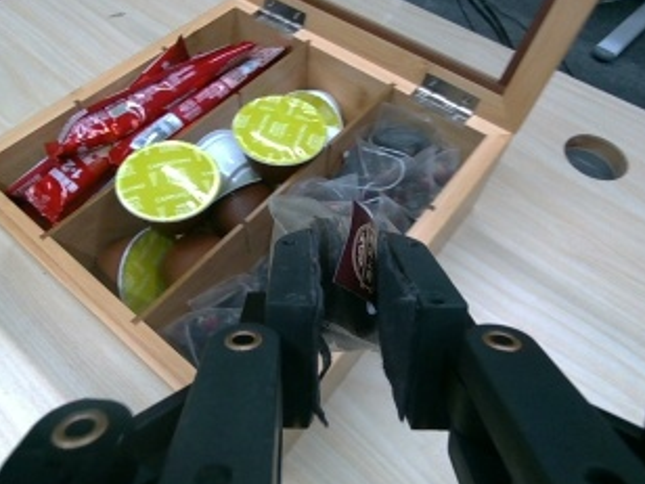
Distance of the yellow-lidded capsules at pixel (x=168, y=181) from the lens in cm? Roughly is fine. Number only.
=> 23
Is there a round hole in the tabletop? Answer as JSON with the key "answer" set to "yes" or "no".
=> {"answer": "yes"}
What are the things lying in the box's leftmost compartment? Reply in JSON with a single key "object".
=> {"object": "shiny red stick-shaped packets"}
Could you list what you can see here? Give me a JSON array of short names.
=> ["wooden box with open lid", "red stick packets", "capsules", "clear packets", "black gripper", "metal hinges", "light wood table"]
